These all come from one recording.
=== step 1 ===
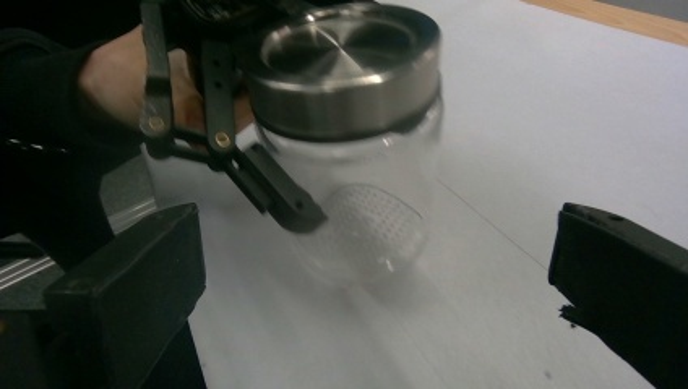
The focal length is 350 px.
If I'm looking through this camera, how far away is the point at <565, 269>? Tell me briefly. About 87 millimetres from the camera.
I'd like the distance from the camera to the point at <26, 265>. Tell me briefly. Approximately 1156 millimetres.
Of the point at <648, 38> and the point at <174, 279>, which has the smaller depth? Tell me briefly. The point at <174, 279>, by the look of it.
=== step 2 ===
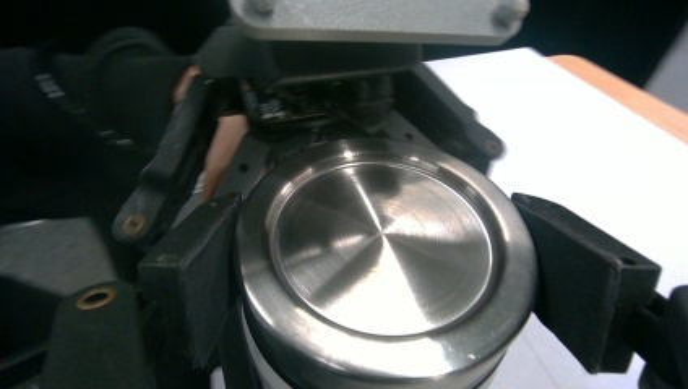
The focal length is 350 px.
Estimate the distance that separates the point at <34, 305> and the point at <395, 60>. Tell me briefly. Best guess: 340 millimetres.
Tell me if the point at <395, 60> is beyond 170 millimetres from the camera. no
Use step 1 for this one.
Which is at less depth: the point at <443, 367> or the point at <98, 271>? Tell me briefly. The point at <98, 271>.
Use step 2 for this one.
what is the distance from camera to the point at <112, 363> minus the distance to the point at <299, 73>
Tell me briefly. -54 millimetres.
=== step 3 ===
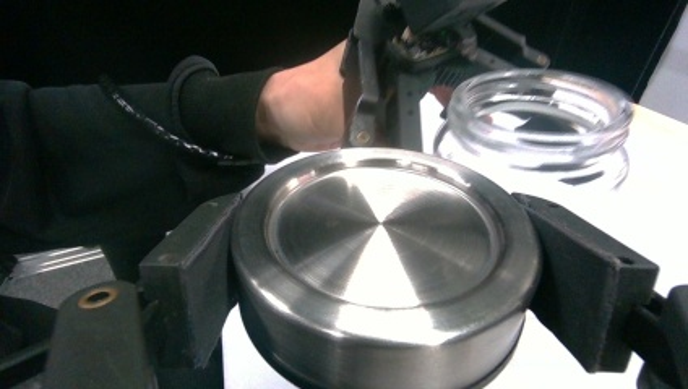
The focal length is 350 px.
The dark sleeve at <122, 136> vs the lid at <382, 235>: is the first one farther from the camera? yes
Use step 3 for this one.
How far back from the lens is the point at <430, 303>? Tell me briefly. 66 millimetres, roughly.
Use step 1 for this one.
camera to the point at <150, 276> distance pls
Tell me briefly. Roughly 67 millimetres from the viewpoint.
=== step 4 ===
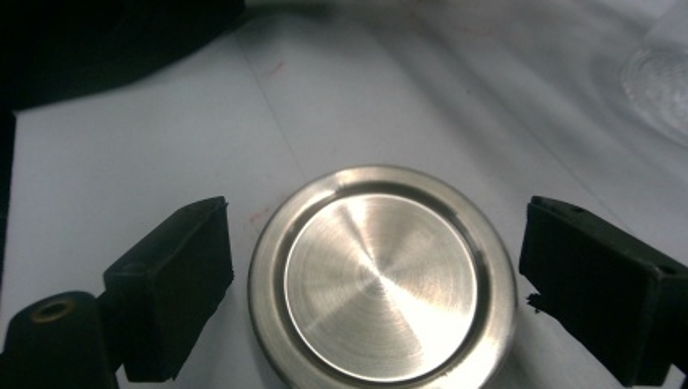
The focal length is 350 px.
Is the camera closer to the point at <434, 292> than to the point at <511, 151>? yes
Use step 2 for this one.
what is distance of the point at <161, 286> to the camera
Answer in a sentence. That's 61 millimetres.
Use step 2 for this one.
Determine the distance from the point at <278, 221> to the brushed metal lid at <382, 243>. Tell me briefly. Somewhere around 23 millimetres.
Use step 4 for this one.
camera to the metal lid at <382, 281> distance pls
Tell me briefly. Roughly 95 millimetres from the viewpoint.
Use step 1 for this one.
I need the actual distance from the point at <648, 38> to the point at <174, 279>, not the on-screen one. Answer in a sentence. I'd say 495 millimetres.
